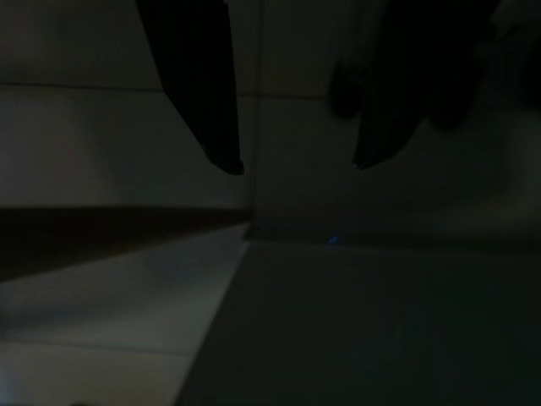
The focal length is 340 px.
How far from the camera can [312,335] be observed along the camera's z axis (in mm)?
343

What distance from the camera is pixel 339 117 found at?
0.649 meters

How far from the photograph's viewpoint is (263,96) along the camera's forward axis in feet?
2.142

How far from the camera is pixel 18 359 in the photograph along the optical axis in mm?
858

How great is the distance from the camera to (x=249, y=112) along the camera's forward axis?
661 mm

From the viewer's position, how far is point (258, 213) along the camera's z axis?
2.290 feet

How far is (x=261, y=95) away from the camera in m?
0.652
